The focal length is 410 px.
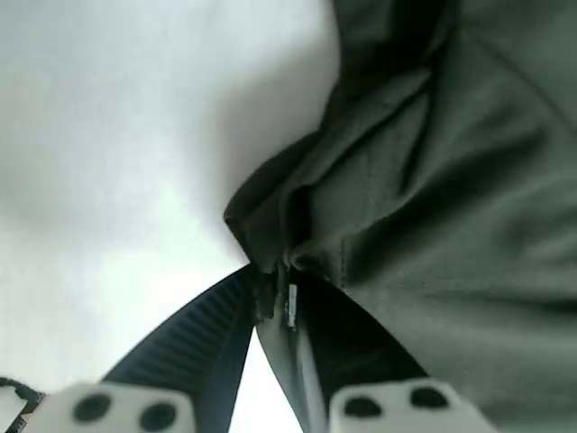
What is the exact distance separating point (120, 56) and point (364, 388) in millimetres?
87

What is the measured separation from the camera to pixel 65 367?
0.465 feet

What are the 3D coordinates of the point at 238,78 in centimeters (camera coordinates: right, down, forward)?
(-1.3, -3.1, 9.1)

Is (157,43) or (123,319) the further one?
(123,319)

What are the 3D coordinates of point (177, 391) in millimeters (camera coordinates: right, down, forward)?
(-23, 34, 79)

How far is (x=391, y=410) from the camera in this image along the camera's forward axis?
72mm

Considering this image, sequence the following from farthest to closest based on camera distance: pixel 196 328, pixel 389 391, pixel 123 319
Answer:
pixel 123 319 → pixel 196 328 → pixel 389 391

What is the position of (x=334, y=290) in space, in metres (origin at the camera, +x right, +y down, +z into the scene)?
(0.011, 0.020, 0.113)

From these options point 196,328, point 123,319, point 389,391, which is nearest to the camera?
point 389,391

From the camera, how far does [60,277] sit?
0.405ft

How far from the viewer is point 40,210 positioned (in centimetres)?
11.3

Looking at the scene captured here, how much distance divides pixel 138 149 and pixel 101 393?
5.6 cm

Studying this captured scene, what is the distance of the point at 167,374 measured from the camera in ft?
0.273

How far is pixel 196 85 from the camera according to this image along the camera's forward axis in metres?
0.093

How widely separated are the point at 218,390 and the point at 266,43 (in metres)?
0.074

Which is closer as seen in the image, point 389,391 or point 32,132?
point 389,391

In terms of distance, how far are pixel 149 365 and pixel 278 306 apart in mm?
47

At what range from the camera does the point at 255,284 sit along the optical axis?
116mm

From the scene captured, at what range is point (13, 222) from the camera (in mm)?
116

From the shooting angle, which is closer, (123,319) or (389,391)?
(389,391)

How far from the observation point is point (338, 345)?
92 millimetres

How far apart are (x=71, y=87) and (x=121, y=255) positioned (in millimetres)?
47

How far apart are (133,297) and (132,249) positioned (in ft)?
0.058
